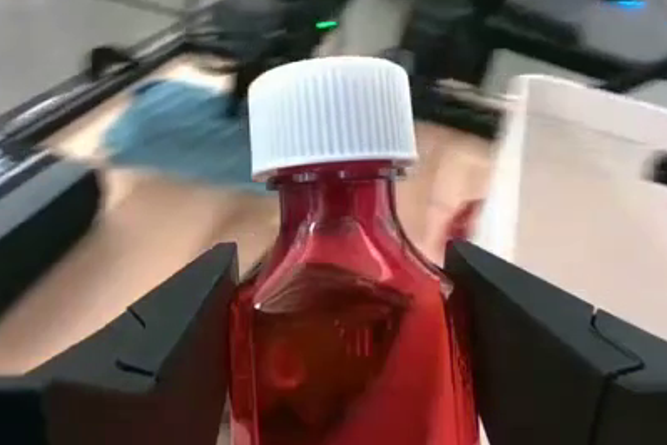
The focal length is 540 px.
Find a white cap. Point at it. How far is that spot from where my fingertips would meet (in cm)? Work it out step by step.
Where the fingertips would meet: at (347, 262), depth: about 11.0 cm
White cap: at (328, 102), depth: about 8.8 cm
Ahead = object depth - fingertip depth = 8.8 - 11.0 = -2.2 cm
Right of the fingertips: about -0.5 cm
Down from the fingertips: about -3.0 cm
Distance = sqrt(ahead^2 + right^2 + down^2) = sqrt((-2.2)^2 + (-0.5)^2 + (-3.0)^2) = 3.8 cm
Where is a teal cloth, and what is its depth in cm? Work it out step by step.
Pixel: (176, 136)
Edge pixels: (182, 177), (200, 87)
Size in pixels = sqrt((200 - 182)^2 + (177 - 87)^2) = 92 px
Real size: about 10.1 cm
Distance = focal length * real size / size in pixels = 540 * 10.1 / 92 = 59.3 cm
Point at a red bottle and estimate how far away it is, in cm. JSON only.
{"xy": [350, 378], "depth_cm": 8.1}
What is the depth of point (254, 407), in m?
0.085
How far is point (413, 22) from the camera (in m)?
0.713
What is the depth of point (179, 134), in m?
0.564
